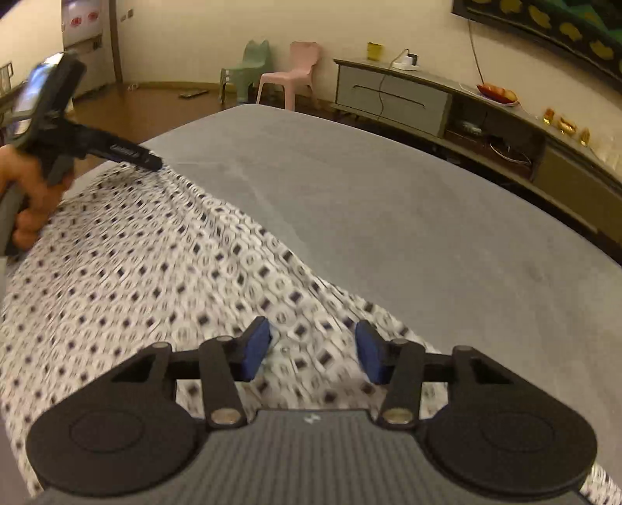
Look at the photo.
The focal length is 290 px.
Would the surface at (438, 208) be more than 500 mm from the camera in this shot?
No

Tell me which of the surface at (400, 97) and the surface at (468, 233) is more distant from the lens.
The surface at (400, 97)

camera to the surface at (247, 53) distance pls
A rough figure will do.
About 1734 mm

